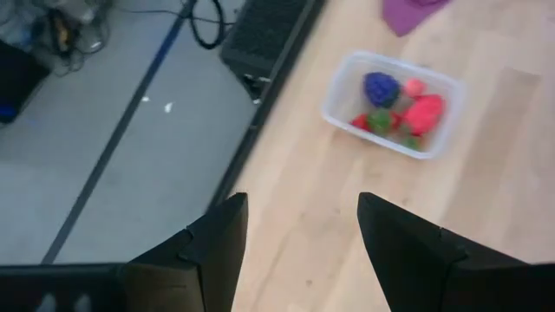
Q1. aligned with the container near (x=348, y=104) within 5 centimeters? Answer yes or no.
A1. no

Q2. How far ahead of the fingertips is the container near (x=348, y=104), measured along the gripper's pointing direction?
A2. About 0.362 meters, forward only.

